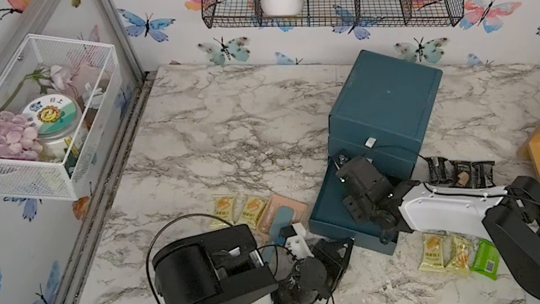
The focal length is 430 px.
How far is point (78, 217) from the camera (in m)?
0.990
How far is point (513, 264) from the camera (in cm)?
52.0
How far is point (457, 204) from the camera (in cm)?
59.2
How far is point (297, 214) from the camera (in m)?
0.964
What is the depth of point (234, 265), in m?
0.556
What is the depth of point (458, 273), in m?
0.871
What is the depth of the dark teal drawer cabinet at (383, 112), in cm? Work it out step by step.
Actual size ≈ 19.3 cm
Opposite edges: (336, 97), (430, 128)
Apparent size = sqrt((430 - 336)^2 + (128 - 97)^2) = 99 px
Depth = focal length * actual size / apparent size = 430 * 19.3 / 99 = 83.8 cm
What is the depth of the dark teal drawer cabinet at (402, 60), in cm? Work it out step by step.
Actual size ≈ 17.3 cm
Opposite edges: (363, 49), (441, 70)
Apparent size = sqrt((441 - 363)^2 + (70 - 49)^2) = 81 px
Depth = focal length * actual size / apparent size = 430 * 17.3 / 81 = 91.8 cm
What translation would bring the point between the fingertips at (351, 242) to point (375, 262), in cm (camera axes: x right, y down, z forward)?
4.9, 4.5, 0.6
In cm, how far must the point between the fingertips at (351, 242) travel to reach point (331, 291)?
10.7
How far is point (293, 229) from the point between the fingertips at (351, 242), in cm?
12.5
